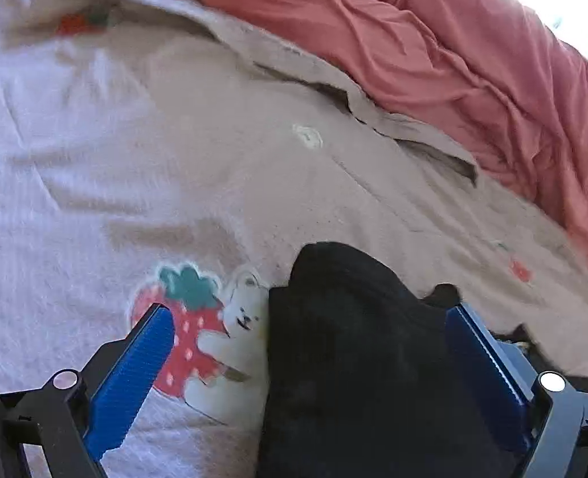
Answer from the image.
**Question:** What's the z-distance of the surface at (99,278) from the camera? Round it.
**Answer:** It's 0.15 metres away.

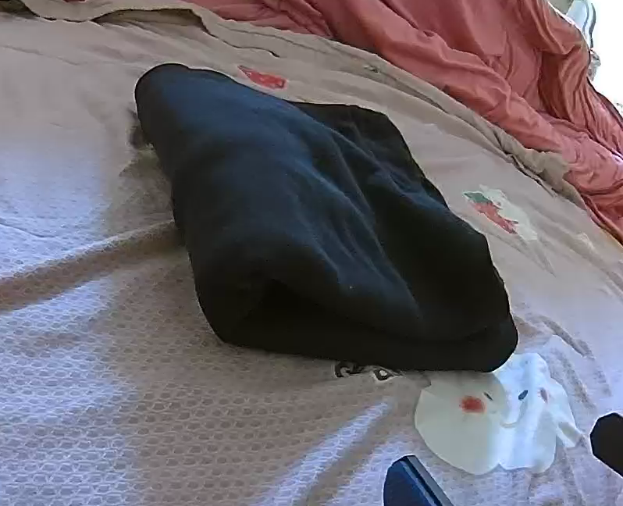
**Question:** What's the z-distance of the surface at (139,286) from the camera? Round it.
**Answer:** It's 0.21 metres away.

